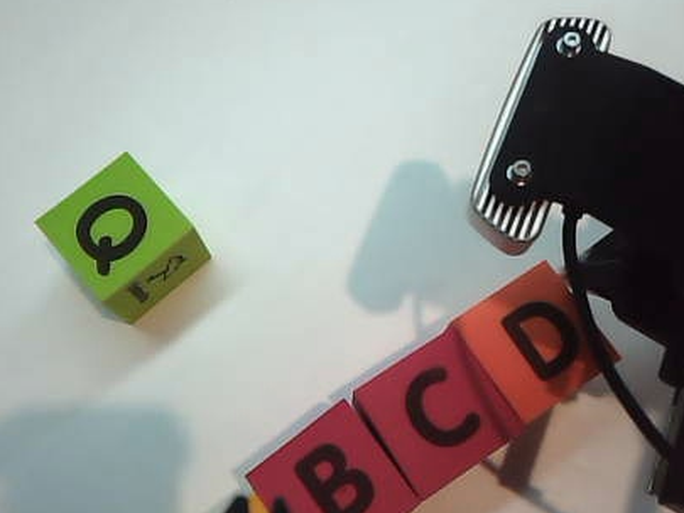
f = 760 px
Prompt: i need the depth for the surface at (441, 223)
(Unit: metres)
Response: 0.392 metres

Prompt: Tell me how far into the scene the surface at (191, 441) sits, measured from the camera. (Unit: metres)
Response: 0.364 metres

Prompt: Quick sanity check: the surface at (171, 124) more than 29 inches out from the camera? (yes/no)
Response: No

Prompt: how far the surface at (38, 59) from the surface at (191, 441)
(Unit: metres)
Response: 0.226 metres

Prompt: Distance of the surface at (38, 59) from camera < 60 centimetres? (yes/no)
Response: Yes

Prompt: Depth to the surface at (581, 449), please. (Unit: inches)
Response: 14.2 inches

